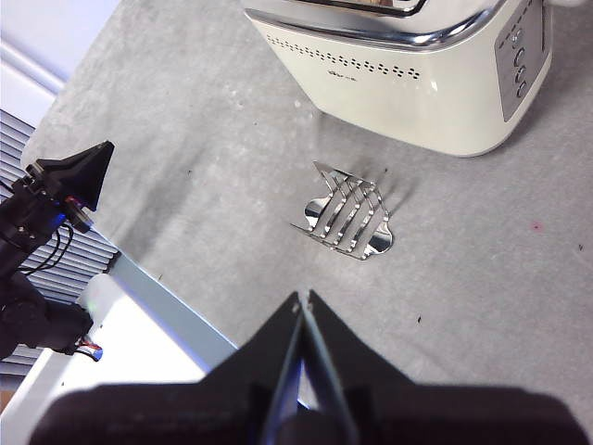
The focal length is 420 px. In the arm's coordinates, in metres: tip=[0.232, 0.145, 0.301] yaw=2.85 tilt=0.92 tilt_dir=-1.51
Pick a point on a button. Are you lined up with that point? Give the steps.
Button: pixel (520, 56)
Where the gripper would land if lowered straight down: (442, 398)
Error right in the image ≈ 0.107 m
Error up in the image ≈ 0.232 m
Image right, in the arm's axes = (cos(yaw), sin(yaw)) = (cos(2.85), sin(2.85)) = (-0.958, 0.287)
Image up, in the arm's axes = (-sin(yaw), cos(yaw)) = (-0.287, -0.958)
Move = error right × image right + error up × image up = 0.107 × (-0.958, 0.287) + 0.232 × (-0.287, -0.958) = (-0.169, -0.192) m
Target = tip + move = (0.232, 0.145) + (-0.169, -0.192) = (0.063, -0.047) m
Length of the move = √((-0.169)² + (-0.192)²) = 0.256 m
Lined up (within 0.02 m)? 0.256 ≥ 0.02, so no
